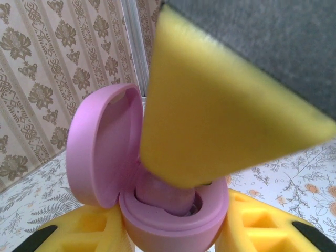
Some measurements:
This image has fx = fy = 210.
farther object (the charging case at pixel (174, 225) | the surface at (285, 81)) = the charging case at pixel (174, 225)
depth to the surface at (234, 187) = 40 cm
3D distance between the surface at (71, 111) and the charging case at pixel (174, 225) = 66 cm
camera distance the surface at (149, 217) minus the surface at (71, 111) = -58 cm
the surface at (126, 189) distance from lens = 7 cm
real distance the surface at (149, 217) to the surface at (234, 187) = 38 cm
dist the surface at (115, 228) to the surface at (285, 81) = 6 cm
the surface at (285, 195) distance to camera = 37 cm
